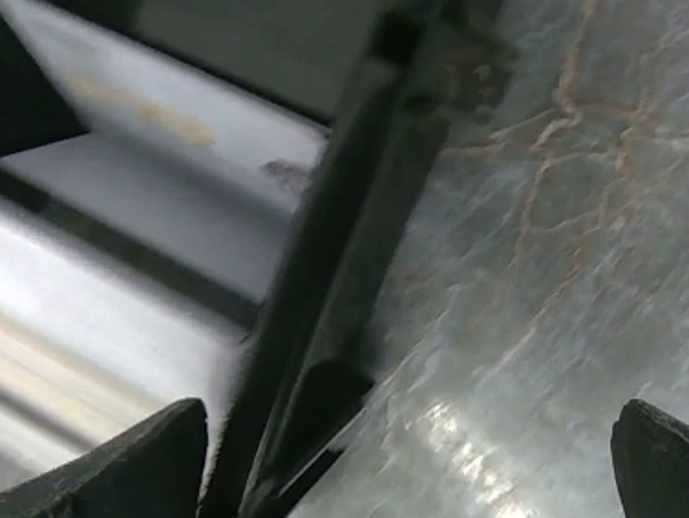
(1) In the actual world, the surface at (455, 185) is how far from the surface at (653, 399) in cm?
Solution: ~7.7 centimeters
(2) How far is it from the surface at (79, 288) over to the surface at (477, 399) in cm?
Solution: ~10.6 centimeters
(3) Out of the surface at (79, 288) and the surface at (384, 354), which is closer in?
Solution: the surface at (79, 288)
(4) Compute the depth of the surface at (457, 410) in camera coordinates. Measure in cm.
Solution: ~19.8 centimeters
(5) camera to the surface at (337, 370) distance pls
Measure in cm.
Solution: ~20.2 centimeters
